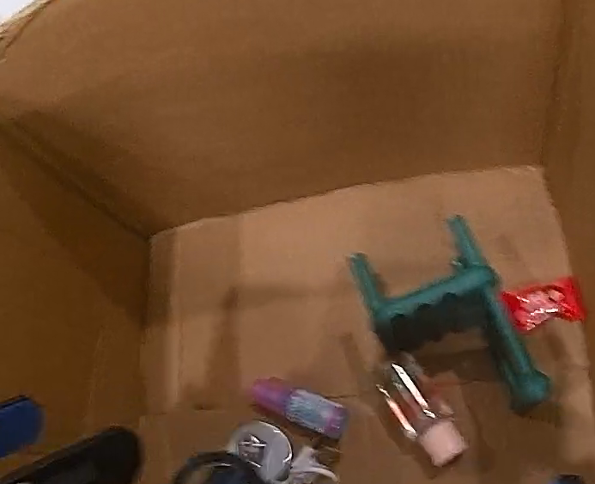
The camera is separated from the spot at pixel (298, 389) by 233 mm.
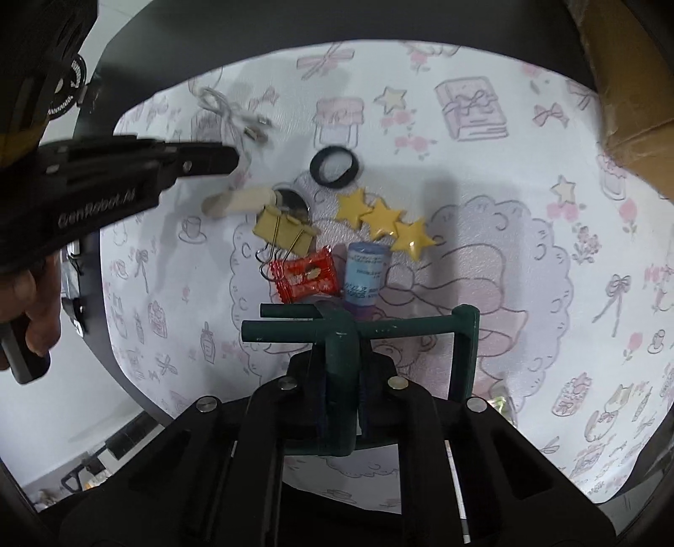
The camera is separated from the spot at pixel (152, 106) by 186 mm.
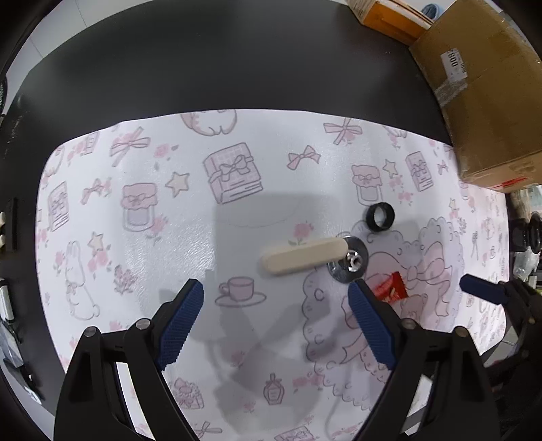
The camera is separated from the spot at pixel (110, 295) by 115 mm.
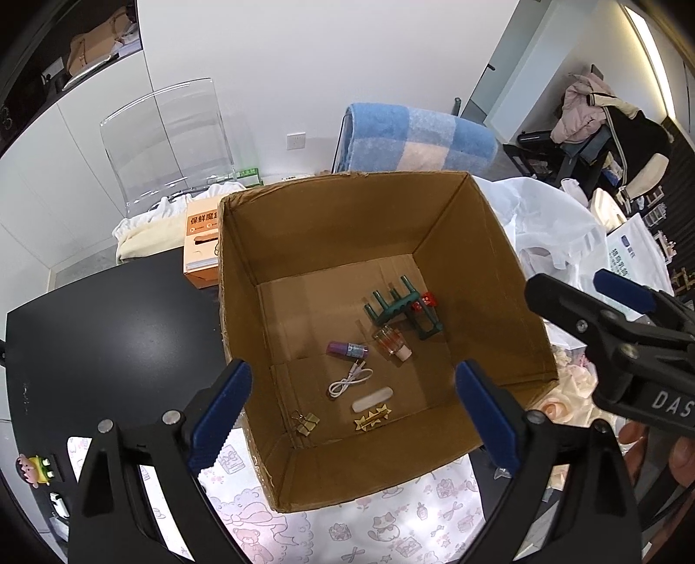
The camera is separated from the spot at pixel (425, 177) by 264 mm.
